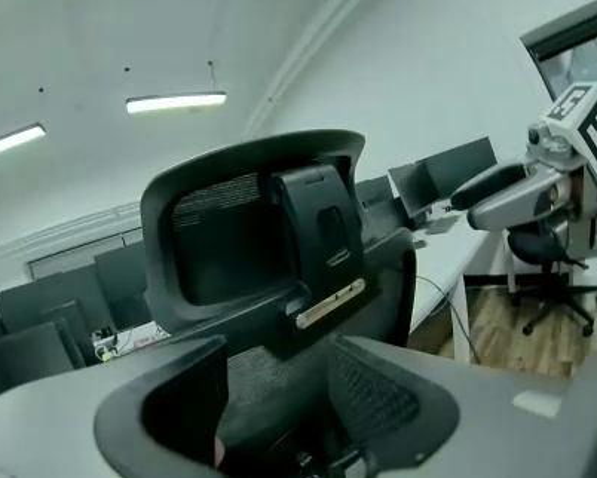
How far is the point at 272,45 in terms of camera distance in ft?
7.28

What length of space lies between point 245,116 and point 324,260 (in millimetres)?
3903

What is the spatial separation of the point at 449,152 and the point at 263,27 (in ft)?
7.60

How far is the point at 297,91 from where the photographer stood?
2.65 meters

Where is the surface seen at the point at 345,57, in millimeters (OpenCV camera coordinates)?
(530, -1915, 1966)

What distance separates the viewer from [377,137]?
2086 millimetres

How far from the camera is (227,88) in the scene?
106.39 inches

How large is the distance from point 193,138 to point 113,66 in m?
1.61

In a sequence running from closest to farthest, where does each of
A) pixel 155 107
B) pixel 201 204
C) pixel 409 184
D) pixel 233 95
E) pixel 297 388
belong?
pixel 201 204, pixel 297 388, pixel 409 184, pixel 155 107, pixel 233 95

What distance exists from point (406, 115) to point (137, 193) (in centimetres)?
342.5

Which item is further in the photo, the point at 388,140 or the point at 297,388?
the point at 388,140

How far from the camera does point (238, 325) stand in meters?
0.20

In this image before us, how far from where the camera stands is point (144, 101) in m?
1.74

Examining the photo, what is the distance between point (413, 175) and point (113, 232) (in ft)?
11.86

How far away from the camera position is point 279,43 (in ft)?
7.30

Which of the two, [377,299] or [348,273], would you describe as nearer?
[348,273]

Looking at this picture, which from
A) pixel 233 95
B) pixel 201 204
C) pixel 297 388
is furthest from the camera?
pixel 233 95

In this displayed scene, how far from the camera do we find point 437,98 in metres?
1.51

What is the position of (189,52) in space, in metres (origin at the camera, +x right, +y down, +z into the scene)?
(-1.179, -2.093, 1.877)

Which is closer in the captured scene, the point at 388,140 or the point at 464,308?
the point at 464,308

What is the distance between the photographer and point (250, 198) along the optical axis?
0.700 ft

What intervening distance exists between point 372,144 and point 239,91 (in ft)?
7.03

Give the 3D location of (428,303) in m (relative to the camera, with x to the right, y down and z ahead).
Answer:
(0.370, 0.183, 0.586)
